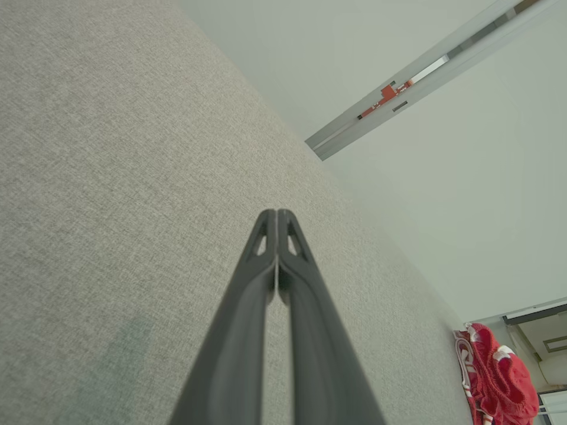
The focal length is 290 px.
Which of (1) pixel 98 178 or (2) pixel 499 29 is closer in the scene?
(1) pixel 98 178

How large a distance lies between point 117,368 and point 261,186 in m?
0.186

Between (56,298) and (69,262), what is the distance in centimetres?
1.8

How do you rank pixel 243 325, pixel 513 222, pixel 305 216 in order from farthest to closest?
pixel 513 222 → pixel 305 216 → pixel 243 325

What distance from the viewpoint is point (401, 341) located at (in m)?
0.361

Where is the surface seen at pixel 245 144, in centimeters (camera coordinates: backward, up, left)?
(-29.5, 7.1, 3.9)

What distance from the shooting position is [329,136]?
0.755m

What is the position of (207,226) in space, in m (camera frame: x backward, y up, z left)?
(-0.210, -0.010, 0.056)

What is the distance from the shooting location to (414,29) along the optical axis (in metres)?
0.578

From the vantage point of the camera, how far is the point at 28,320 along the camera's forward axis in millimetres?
119

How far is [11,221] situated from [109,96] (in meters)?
0.110

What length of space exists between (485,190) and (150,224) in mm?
866

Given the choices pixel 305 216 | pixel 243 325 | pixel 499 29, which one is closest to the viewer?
pixel 243 325

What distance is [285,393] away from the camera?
20.1 cm

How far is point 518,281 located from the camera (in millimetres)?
987

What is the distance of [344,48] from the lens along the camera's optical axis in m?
0.618

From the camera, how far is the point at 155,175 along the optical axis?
19.4 cm

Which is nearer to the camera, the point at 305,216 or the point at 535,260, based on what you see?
the point at 305,216

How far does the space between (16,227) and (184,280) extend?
0.091 metres

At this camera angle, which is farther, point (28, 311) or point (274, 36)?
point (274, 36)

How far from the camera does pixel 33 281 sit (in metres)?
0.125

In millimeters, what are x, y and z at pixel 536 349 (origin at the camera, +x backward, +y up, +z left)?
(-3380, -1579, -2915)

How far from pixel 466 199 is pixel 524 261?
33.8 centimetres
